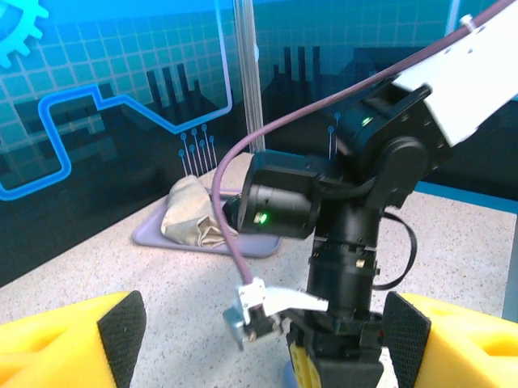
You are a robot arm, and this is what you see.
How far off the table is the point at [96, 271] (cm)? 0.0 cm.
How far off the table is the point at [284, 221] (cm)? 23.6 cm.
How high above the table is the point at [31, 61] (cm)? 34.8 cm.
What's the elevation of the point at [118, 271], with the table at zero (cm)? 0.0 cm.
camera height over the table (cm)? 38.4 cm.
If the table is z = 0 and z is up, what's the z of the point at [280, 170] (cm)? 27.5 cm.
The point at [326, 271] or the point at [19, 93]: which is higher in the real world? The point at [19, 93].
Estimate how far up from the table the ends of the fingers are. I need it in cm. 30.8 cm.
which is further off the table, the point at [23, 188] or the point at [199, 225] The point at [23, 188].
